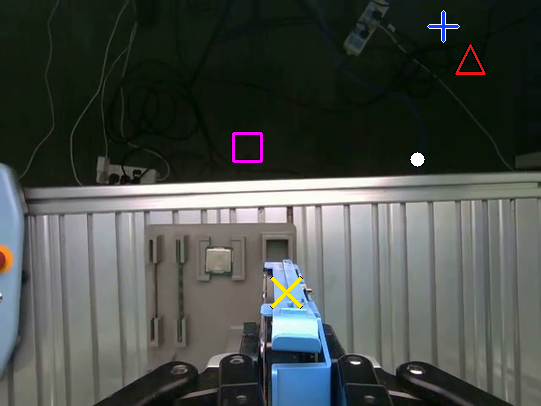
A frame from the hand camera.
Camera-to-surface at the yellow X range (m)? 0.18 meters
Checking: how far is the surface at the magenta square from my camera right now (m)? 1.29 meters
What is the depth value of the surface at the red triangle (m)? 1.30 meters
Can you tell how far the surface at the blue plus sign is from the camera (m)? 1.29 meters
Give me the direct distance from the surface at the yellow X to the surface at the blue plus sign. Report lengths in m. 1.50 meters
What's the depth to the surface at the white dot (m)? 1.31 meters
